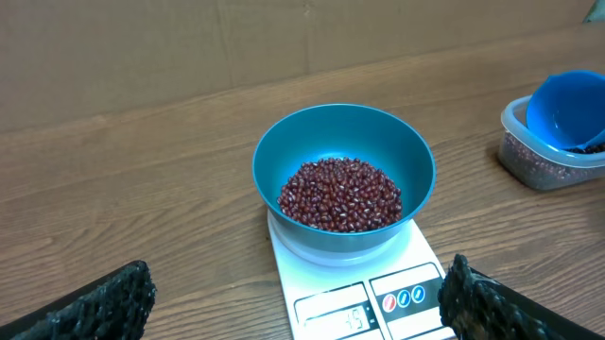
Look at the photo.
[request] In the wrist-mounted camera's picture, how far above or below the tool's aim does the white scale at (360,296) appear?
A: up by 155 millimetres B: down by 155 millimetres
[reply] B
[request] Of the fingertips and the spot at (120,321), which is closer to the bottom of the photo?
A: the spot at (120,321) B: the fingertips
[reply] A
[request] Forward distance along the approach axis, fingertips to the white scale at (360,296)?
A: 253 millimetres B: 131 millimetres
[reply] B
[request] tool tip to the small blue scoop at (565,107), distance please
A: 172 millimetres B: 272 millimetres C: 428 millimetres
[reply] C
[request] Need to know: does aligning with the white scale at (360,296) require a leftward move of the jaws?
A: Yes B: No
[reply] B
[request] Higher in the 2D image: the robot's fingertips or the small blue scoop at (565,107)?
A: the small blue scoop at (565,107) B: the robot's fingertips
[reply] A
